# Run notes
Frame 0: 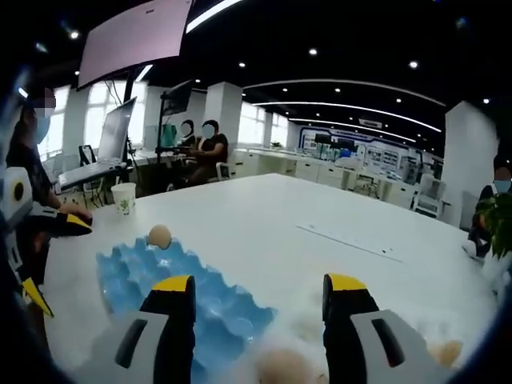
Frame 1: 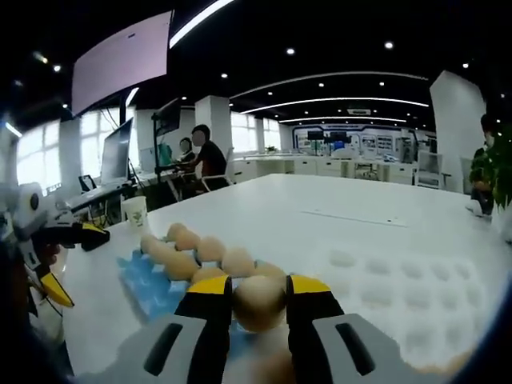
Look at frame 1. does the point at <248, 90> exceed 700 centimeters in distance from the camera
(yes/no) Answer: No
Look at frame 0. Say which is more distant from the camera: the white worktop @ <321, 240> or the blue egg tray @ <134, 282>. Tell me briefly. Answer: The white worktop is deeper.
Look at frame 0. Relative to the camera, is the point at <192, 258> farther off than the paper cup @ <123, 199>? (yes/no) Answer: No
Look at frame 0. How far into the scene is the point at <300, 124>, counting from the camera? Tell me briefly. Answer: The point at <300, 124> sits about 568.9 centimeters away.
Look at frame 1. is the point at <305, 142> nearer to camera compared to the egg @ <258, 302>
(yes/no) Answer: No
